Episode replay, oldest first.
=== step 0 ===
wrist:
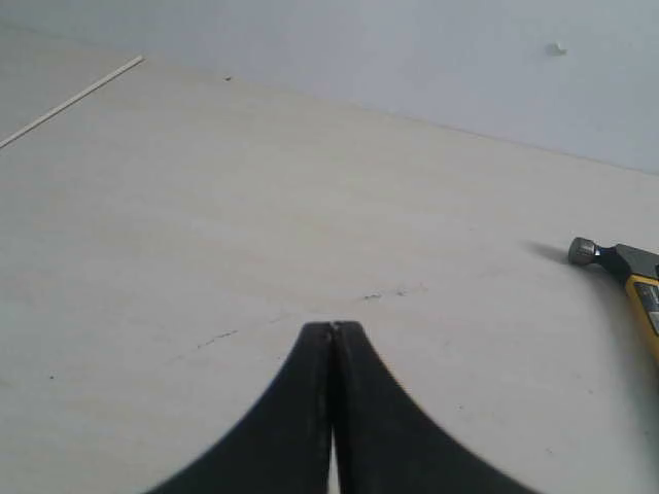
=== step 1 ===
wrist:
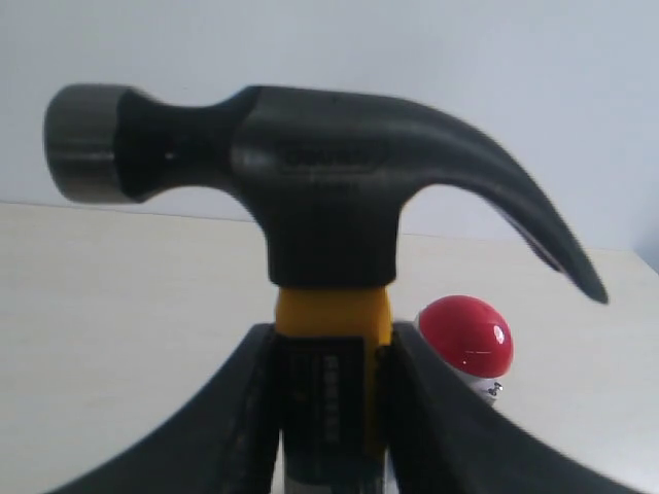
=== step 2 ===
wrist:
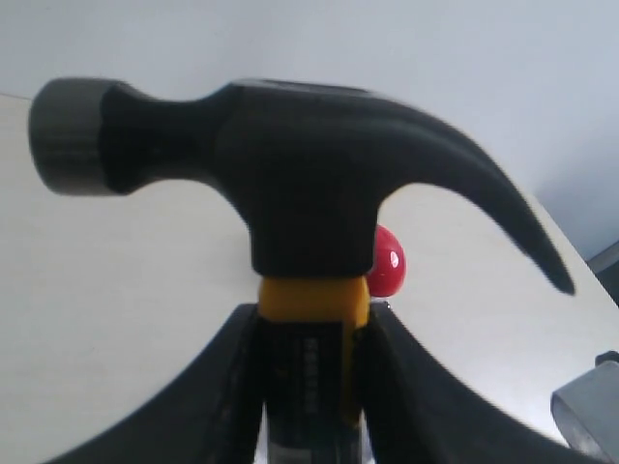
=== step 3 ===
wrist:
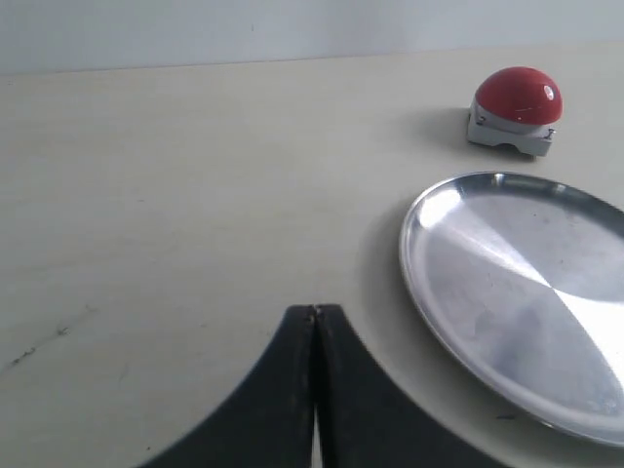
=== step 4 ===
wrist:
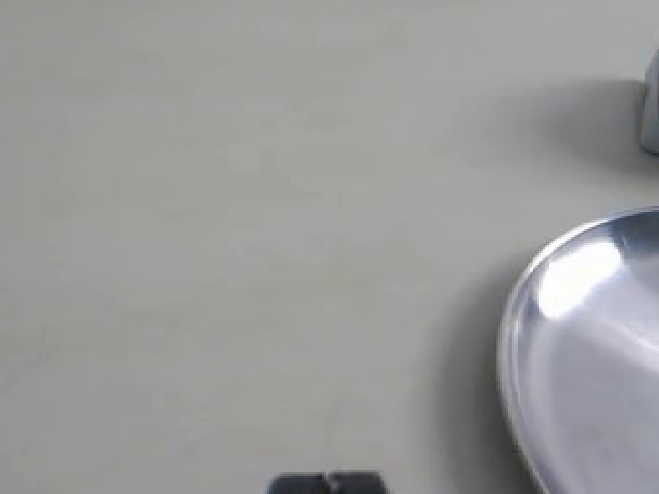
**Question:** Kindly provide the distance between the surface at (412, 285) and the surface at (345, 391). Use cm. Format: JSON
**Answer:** {"estimate_cm": 7.3}

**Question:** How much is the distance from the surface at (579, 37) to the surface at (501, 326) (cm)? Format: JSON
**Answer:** {"estimate_cm": 29.6}

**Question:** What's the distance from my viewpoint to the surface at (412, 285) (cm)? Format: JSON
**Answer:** {"estimate_cm": 43.5}

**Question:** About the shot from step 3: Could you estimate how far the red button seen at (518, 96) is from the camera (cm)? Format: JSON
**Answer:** {"estimate_cm": 51.1}

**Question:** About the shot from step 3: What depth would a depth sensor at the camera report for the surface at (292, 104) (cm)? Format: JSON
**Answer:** {"estimate_cm": 55.4}

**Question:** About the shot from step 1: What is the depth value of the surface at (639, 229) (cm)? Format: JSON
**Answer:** {"estimate_cm": 85.7}

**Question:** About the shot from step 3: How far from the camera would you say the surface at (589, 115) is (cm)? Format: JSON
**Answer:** {"estimate_cm": 62.0}

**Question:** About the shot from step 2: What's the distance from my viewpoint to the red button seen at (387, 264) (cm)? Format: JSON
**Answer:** {"estimate_cm": 47.8}

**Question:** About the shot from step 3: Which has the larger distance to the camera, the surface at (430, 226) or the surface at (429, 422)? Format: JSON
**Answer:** {"estimate": "surface at (430, 226)"}

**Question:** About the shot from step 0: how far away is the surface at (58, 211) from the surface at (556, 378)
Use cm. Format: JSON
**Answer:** {"estimate_cm": 38.9}

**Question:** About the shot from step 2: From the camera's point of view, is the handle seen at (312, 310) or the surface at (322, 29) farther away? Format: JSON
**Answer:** {"estimate": "surface at (322, 29)"}

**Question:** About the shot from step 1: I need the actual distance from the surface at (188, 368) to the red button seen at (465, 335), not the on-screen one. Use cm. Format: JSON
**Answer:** {"estimate_cm": 24.6}

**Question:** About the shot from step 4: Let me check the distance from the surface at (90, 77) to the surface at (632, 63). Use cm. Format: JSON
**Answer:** {"estimate_cm": 33.3}

